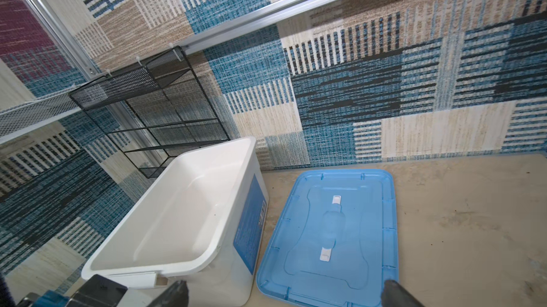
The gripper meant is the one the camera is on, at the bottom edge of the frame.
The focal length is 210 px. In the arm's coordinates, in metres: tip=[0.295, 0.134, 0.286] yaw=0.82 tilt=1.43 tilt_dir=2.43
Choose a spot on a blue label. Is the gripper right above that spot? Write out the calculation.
Blue label: pixel (247, 239)
Spot straight below the gripper: below the image
Error right in the image ≈ -0.131 m
Error up in the image ≈ 0.214 m
Image right, in the arm's axes = (cos(yaw), sin(yaw)) = (cos(0.82), sin(0.82)) = (0.682, 0.731)
Image up, in the arm's axes = (-sin(yaw), cos(yaw)) = (-0.731, 0.682)
Move = error right · image right + error up · image up = -0.131 · (0.682, 0.731) + 0.214 · (-0.731, 0.682) = (-0.246, 0.050) m
Goal = tip + move = (0.295, 0.134) + (-0.246, 0.050) = (0.049, 0.184) m
Distance to move = √((-0.246)² + 0.050²) = 0.251 m
Lined up (within 0.02 m)? 0.251 ≥ 0.02, so no
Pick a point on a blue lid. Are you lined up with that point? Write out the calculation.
Blue lid: pixel (329, 260)
Spot straight below the gripper: below the image
Error right in the image ≈ 0.013 m
Error up in the image ≈ 0.185 m
Image right, in the arm's axes = (cos(yaw), sin(yaw)) = (cos(0.82), sin(0.82)) = (0.682, 0.731)
Image up, in the arm's axes = (-sin(yaw), cos(yaw)) = (-0.731, 0.682)
Move = error right · image right + error up · image up = 0.013 · (0.682, 0.731) + 0.185 · (-0.731, 0.682) = (-0.126, 0.136) m
Goal = tip + move = (0.295, 0.134) + (-0.126, 0.136) = (0.169, 0.270) m
Distance to move = √((-0.126)² + 0.136²) = 0.185 m
Lined up (within 0.02 m)? 0.185 ≥ 0.02, so no
